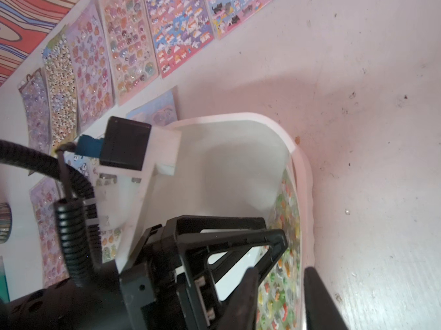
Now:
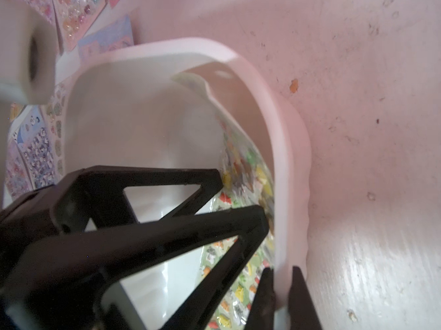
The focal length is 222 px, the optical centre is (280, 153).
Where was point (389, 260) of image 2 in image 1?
[360, 254]
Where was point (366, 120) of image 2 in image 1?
[342, 163]
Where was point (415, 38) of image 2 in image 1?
[367, 117]
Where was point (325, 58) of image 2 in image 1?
[317, 125]
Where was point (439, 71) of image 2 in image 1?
[382, 137]
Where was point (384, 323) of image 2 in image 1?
[359, 299]
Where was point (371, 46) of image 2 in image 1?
[344, 120]
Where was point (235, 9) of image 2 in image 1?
[258, 90]
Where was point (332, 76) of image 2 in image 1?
[321, 136]
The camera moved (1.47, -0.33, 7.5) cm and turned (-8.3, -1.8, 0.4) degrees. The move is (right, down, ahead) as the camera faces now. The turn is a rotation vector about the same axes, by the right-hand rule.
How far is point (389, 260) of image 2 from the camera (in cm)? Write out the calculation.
Same point in image 1: (360, 254)
Lens distortion: small, but non-square pixels can throw off triangulation
Depth by eye ≈ 12.4 cm
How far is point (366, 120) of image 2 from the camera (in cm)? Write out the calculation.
Same point in image 1: (342, 163)
Lens distortion: small
With the camera's turn undone = (342, 163) rotated by (8.3, 1.8, -0.4) degrees = (350, 130)
Shift in x = 350 − 366 = -16 px
Pixels from centre = 350 − 280 = 70 px
Depth = (focal length × move right − pixels from centre × move ahead) ÷ shift = (222 × 1.47 − 70 × 7.5) ÷ (-16) = (326.34 − 525) ÷ (-16) = -198.66 ÷ (-16) = 12.4 cm
